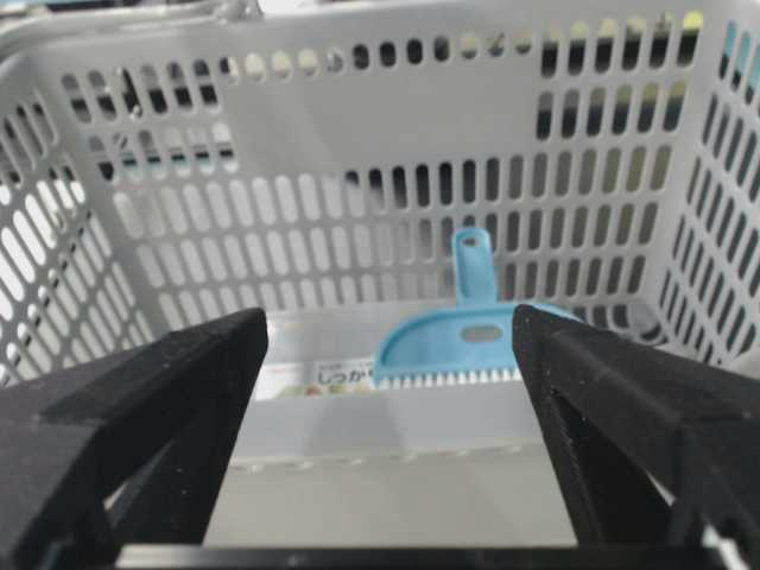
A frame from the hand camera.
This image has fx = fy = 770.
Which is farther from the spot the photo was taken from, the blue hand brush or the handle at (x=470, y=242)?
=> handle
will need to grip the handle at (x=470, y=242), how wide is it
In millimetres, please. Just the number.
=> 23
